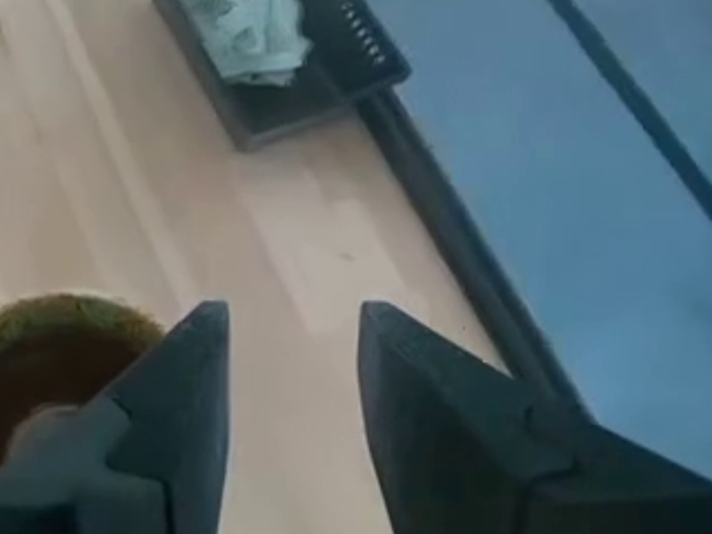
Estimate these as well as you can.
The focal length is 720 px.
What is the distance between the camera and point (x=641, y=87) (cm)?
Roughly 190.7 cm
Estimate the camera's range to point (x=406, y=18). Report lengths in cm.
Roughly 170.5 cm
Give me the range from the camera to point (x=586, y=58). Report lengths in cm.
Roughly 187.8 cm
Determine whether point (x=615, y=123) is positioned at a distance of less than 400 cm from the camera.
Yes
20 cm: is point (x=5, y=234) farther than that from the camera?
Yes
